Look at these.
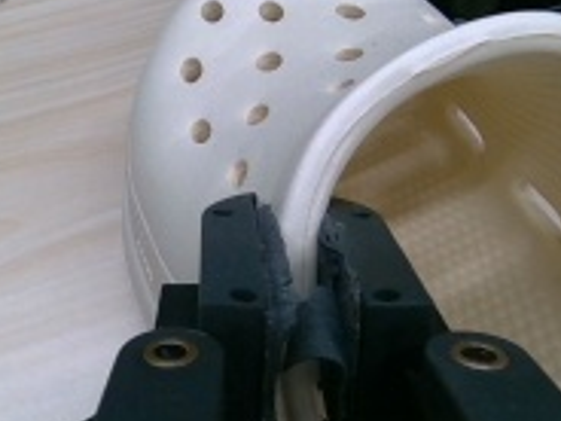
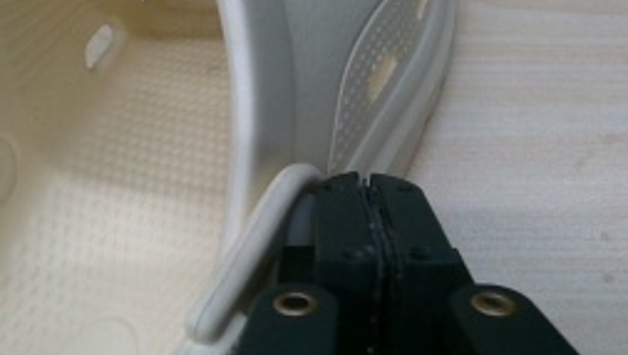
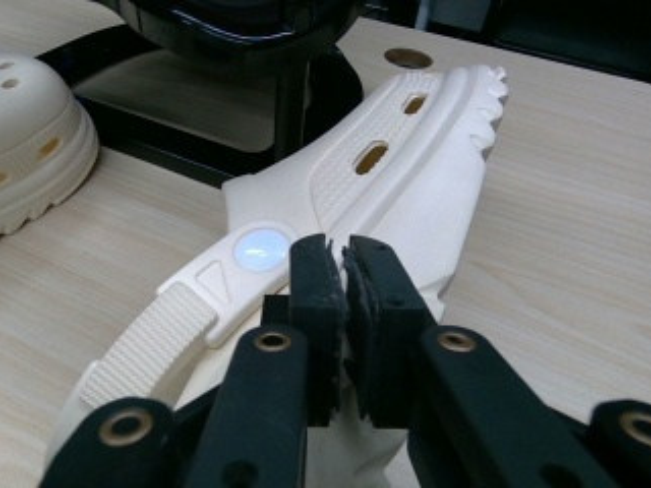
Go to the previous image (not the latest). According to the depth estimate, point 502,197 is 15 cm from the camera.
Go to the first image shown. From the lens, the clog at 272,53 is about 17 cm away.
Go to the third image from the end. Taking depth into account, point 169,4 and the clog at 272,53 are 15 cm apart.
